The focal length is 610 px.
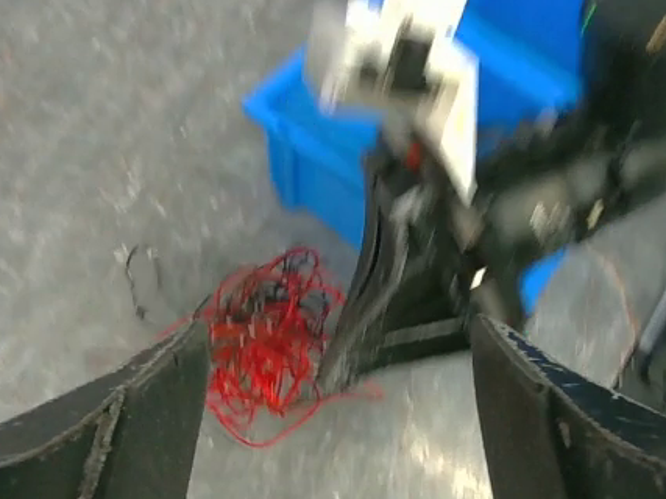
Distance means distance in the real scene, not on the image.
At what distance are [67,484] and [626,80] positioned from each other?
0.652ft

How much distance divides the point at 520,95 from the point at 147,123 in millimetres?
315

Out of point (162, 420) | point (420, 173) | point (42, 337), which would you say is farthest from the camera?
point (42, 337)

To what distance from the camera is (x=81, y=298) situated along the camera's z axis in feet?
1.55

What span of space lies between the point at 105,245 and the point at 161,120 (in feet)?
0.41

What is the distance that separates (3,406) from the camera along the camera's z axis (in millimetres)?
436

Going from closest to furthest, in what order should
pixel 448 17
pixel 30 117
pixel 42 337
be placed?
pixel 448 17 < pixel 42 337 < pixel 30 117

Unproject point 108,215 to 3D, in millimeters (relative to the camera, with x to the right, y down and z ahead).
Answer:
(-183, -27, 502)

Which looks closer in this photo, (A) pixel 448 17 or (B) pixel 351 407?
(A) pixel 448 17

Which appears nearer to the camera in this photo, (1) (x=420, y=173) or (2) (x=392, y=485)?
(1) (x=420, y=173)

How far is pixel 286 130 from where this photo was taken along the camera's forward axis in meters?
0.41

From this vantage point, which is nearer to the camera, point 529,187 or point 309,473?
point 529,187

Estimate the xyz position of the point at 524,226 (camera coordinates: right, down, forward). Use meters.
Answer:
(0.078, -0.009, 0.247)

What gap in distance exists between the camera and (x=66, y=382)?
1.459ft

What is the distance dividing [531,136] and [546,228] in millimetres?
40

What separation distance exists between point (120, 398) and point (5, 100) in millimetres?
540

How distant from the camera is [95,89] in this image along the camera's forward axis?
0.55m

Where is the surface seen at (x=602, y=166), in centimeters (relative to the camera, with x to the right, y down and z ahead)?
(10.9, -3.4, 24.4)

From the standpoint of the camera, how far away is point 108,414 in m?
0.09

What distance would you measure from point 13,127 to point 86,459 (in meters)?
0.53

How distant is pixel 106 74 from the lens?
22.13 inches

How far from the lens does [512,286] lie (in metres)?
0.25

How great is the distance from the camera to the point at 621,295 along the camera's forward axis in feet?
1.61
